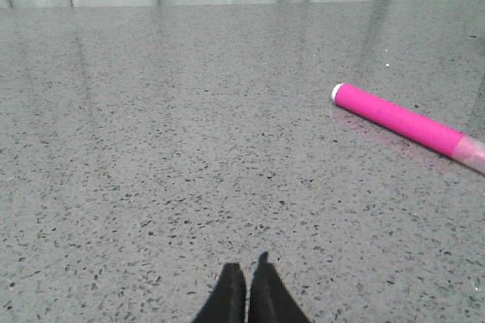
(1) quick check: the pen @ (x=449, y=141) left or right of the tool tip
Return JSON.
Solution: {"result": "right"}
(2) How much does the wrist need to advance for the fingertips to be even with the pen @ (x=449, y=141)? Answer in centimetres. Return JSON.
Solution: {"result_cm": 13.8}
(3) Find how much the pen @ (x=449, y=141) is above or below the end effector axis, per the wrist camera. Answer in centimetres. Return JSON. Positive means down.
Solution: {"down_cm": -0.3}
